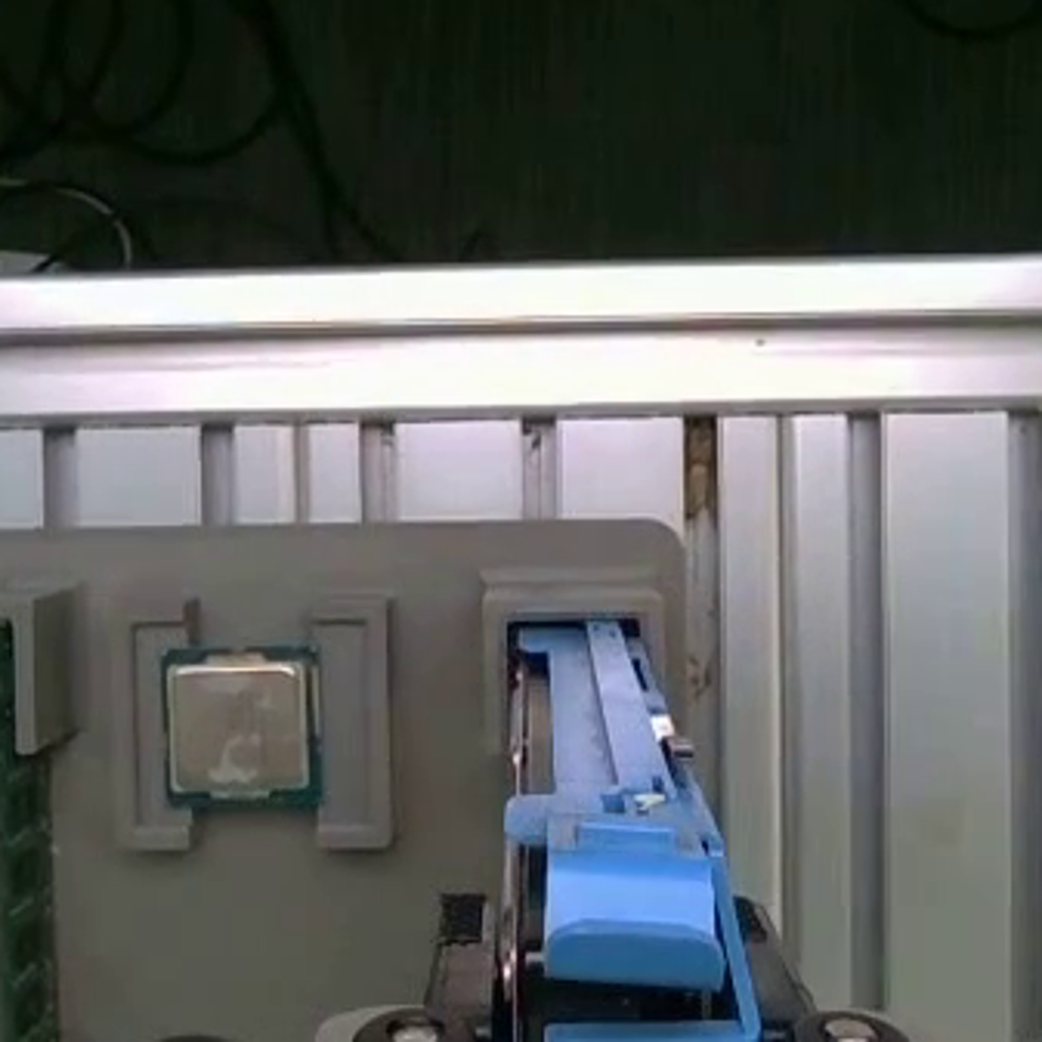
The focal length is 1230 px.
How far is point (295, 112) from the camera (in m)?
1.132
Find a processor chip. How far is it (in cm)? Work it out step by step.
Location: (242, 731)
Edge pixels: (242, 650), (242, 802)
Apparent size = 802 − 650 = 152 px
Real size ≈ 3.6 cm
Distance from the camera = focal length × real size ÷ apparent size = 1230 × 3.6 ÷ 152 = 29.1 cm
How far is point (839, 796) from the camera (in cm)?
30.4
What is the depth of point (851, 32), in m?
1.123
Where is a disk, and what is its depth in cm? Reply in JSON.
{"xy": [607, 956], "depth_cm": 12.2}
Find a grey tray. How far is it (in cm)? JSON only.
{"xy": [378, 956], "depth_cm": 29.6}
